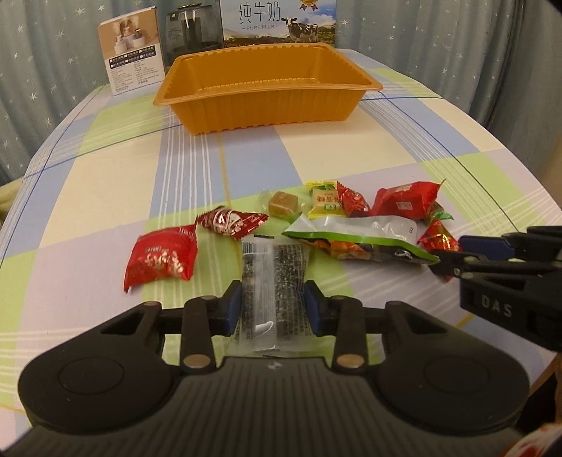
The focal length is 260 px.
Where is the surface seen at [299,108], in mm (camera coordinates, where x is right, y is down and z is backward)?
(31, -139, -297)

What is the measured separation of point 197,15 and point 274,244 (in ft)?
1.791

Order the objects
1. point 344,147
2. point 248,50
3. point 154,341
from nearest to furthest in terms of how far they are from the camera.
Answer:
point 154,341 → point 344,147 → point 248,50

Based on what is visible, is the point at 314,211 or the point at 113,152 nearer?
the point at 314,211

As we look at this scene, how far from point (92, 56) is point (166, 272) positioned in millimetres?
815

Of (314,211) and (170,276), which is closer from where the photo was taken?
(170,276)

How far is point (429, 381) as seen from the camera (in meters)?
0.046

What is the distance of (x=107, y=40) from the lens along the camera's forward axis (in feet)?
1.224

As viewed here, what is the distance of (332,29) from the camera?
50.5 centimetres

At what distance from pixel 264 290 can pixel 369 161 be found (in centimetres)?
19.8

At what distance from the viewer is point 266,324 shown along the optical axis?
0.136 metres

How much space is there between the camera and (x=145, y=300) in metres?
0.170

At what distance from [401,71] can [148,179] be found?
1.066m

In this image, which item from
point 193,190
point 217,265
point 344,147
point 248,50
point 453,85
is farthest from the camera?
point 453,85

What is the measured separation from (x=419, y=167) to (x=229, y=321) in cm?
27.2

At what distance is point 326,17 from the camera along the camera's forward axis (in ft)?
1.563

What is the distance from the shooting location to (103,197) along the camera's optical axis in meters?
0.245

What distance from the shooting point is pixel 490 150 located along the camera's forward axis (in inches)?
11.78

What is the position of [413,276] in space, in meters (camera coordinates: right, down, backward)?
(0.106, 0.041, -0.176)

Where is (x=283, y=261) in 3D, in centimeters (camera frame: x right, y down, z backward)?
(0.6, 2.4, -16.0)

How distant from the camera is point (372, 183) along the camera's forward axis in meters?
0.248

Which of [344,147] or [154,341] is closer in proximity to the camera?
[154,341]

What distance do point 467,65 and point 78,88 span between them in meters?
1.526
